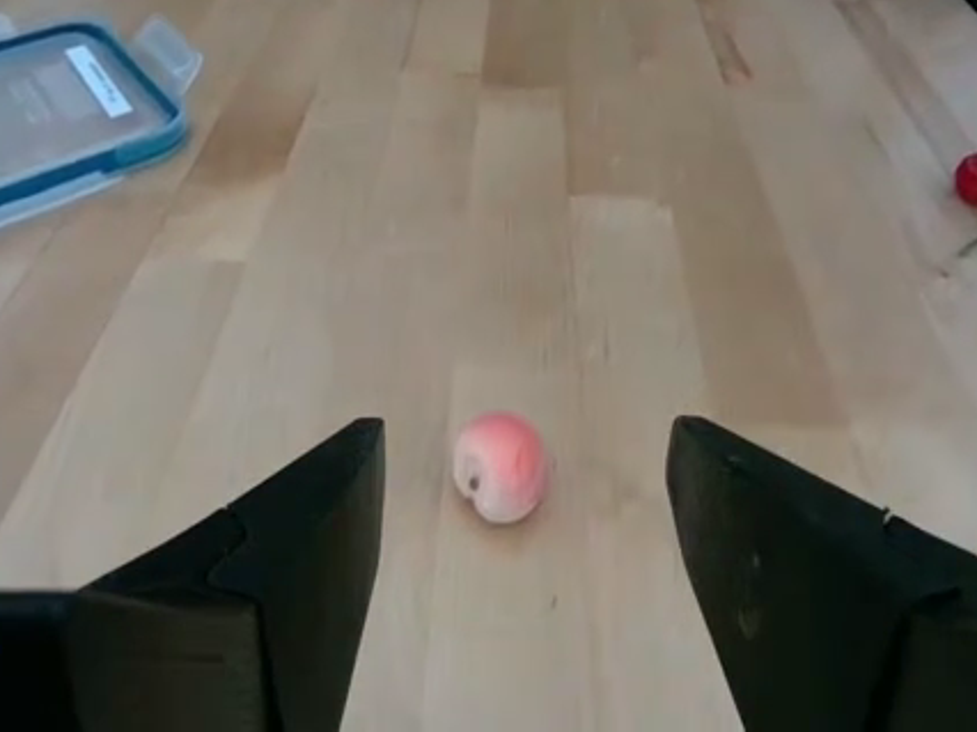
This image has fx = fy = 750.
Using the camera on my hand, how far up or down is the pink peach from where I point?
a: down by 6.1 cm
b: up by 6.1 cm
a
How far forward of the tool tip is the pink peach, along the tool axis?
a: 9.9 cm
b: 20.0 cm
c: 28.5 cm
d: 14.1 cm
a
